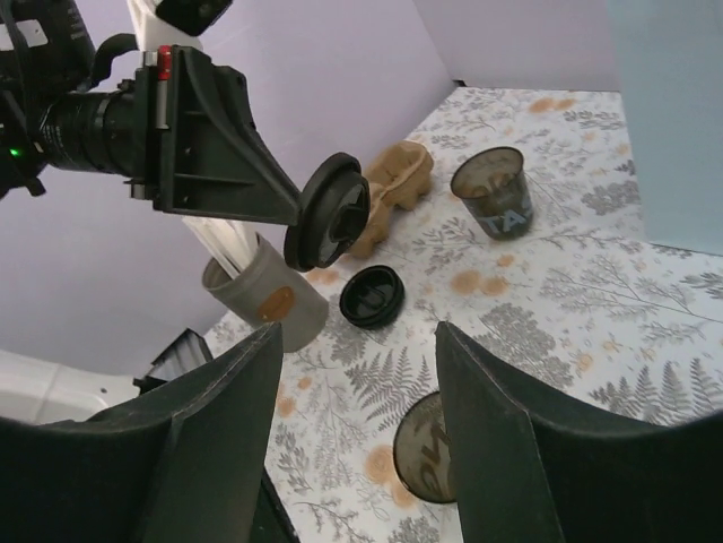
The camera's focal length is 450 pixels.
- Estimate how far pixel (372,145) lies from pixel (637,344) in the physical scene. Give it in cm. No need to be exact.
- They're about 64 cm apart.
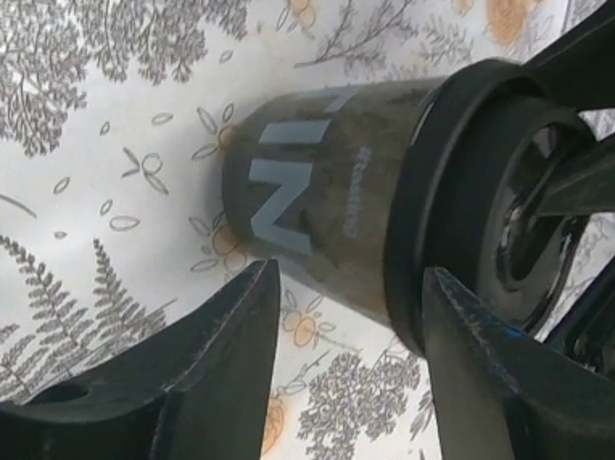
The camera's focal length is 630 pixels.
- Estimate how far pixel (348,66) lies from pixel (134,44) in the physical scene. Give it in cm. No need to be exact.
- They're about 10 cm apart.
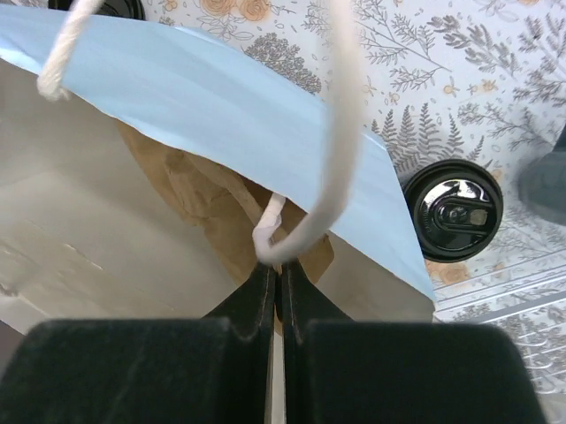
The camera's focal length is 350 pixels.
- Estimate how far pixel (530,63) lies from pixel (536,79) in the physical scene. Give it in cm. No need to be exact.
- They're about 2 cm apart.
